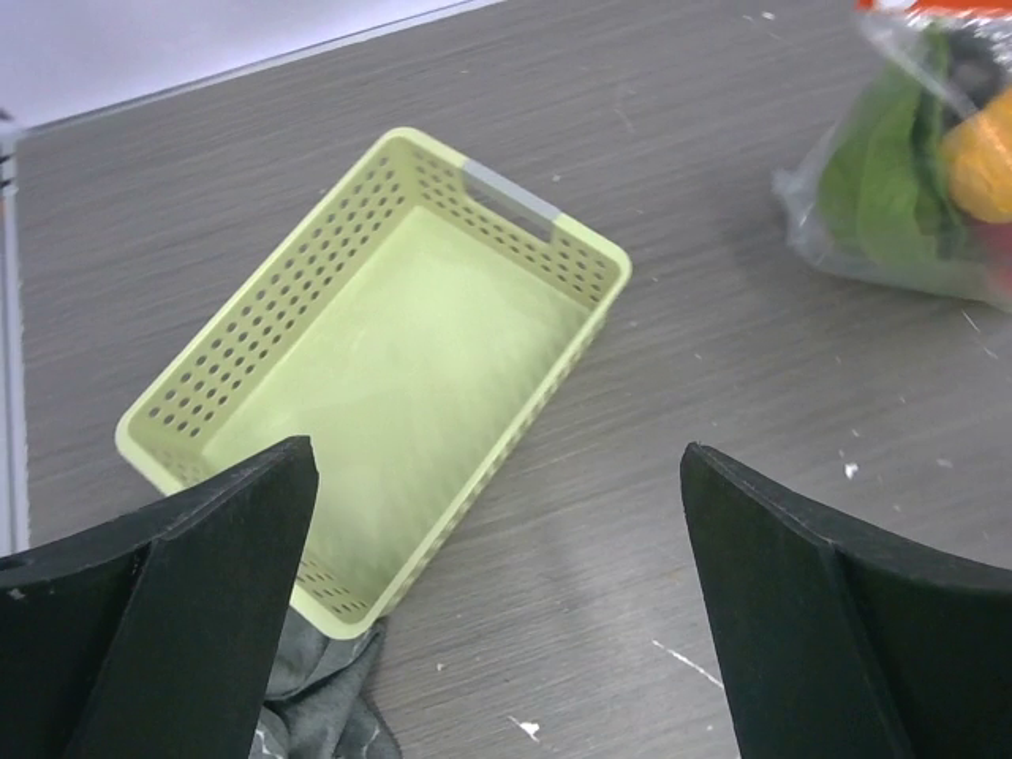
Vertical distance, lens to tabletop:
0.44 meters
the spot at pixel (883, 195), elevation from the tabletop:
0.13 meters
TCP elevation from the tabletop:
0.30 meters
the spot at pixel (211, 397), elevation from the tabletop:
0.04 meters
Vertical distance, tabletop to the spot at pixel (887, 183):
0.13 meters
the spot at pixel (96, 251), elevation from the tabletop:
0.00 meters
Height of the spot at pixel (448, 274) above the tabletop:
0.00 meters
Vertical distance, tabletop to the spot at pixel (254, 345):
0.04 meters
